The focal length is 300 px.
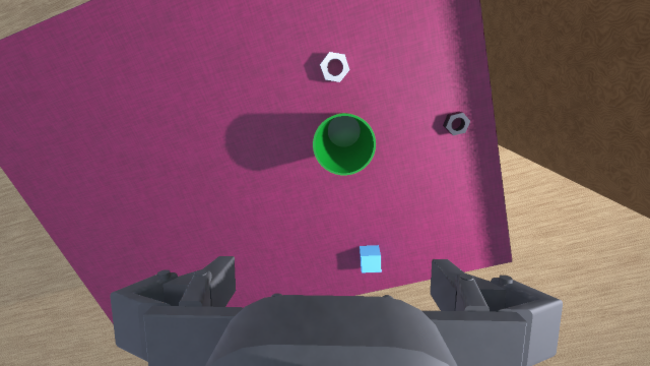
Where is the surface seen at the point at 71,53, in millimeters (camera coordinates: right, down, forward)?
(-402, -206, 476)

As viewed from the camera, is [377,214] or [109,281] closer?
[377,214]

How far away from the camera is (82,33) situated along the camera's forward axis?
18.28 inches

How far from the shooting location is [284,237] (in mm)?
575

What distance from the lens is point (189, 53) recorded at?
466mm

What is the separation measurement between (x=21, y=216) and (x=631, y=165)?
258.8 centimetres

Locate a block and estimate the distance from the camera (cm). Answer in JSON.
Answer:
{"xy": [370, 258], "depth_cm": 53.9}

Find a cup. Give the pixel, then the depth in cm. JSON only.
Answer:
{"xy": [344, 143], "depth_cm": 50.0}

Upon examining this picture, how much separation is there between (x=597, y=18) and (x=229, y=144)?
0.726m

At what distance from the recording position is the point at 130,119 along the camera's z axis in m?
0.509

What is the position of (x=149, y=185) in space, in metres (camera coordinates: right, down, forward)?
(-0.322, 0.005, 0.551)

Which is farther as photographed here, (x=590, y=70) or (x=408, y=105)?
(x=590, y=70)

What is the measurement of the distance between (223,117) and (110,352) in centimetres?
240.4

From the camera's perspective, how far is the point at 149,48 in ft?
1.532

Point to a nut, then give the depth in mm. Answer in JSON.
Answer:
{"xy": [326, 62], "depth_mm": 441}

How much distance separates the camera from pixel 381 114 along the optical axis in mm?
483

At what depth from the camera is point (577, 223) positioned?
60.50 inches

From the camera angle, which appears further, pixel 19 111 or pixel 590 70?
pixel 590 70

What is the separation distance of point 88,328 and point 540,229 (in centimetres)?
282.5

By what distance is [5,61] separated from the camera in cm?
48.6
